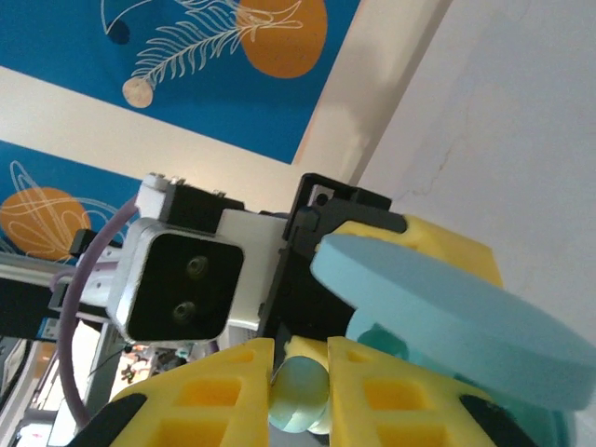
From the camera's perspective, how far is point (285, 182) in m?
0.764

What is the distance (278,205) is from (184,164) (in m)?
0.210

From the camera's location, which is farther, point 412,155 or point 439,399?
point 412,155

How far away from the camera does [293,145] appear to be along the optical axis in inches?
28.72

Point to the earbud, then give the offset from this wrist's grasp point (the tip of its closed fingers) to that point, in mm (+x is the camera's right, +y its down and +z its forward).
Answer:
[300, 392], offset (0, 4, -13)

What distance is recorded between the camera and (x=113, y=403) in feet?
0.197

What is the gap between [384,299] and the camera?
2.51 inches

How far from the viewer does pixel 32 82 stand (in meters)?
0.595

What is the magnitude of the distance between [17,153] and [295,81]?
0.514 metres

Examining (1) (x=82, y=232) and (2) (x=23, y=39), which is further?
(2) (x=23, y=39)

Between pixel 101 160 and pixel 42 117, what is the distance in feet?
0.371

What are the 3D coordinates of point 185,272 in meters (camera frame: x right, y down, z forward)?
(-0.039, 0.018, 0.132)

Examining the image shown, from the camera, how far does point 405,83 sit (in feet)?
2.281

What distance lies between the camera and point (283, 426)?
3.23 inches

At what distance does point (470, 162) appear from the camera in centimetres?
47.1

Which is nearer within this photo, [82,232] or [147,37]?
[82,232]

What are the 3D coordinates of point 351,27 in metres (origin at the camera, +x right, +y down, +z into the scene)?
(0.101, -0.347, 0.647)

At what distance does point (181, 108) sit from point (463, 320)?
2.229 feet

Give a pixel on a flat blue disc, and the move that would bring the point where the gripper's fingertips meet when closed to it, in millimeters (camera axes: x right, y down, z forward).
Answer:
(447, 307), offset (23, -20, -35)
